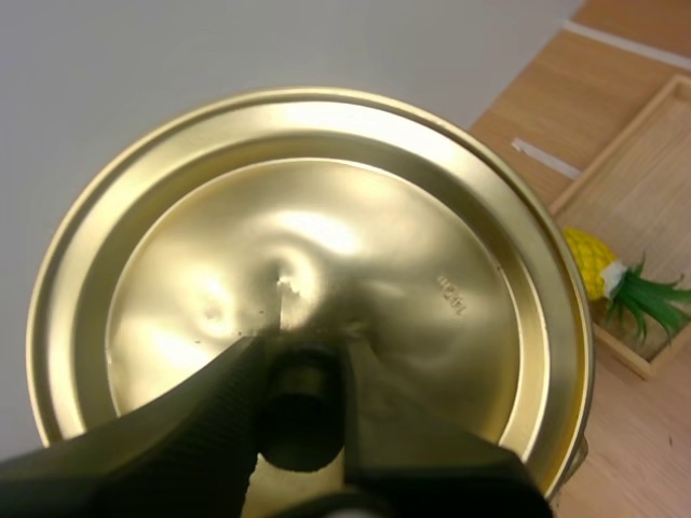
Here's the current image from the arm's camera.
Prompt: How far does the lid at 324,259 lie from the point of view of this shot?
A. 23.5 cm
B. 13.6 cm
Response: B

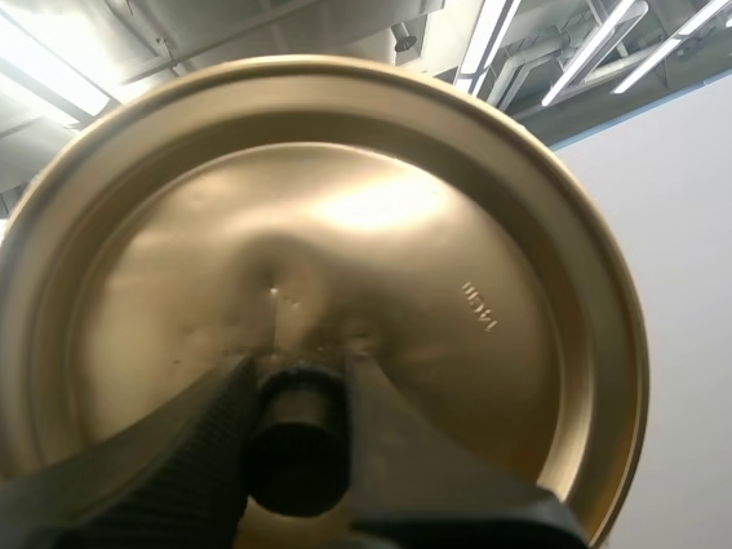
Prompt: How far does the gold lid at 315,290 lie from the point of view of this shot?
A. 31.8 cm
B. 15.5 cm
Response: B

